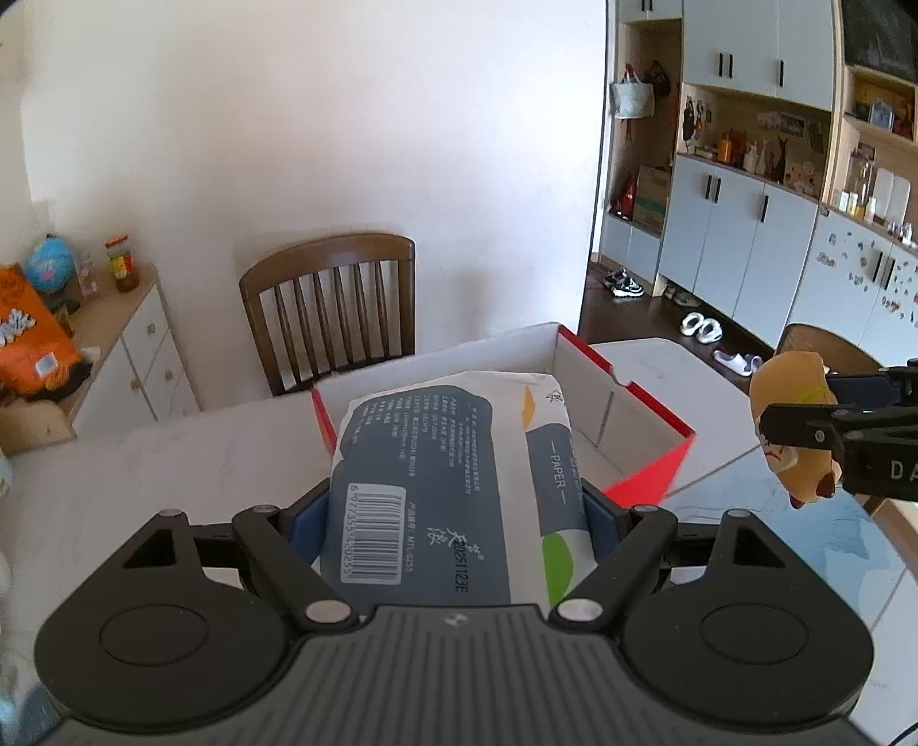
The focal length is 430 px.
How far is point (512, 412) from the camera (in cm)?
15.7
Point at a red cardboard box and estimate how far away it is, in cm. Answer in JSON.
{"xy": [643, 436], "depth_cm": 39.0}
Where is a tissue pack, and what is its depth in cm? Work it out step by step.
Position in the image: (454, 482)
Edge pixels: (329, 490), (582, 493)
Size in the image = sqrt((582 - 329)^2 + (493 - 490)^2) = 253 px
Actual size: about 7.9 cm
Distance = focal length * actual size / size in the image = 430 * 7.9 / 253 = 13.4 cm
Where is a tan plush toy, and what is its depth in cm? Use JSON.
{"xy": [789, 381], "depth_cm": 16.1}
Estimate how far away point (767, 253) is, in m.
1.671
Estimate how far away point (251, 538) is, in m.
0.079
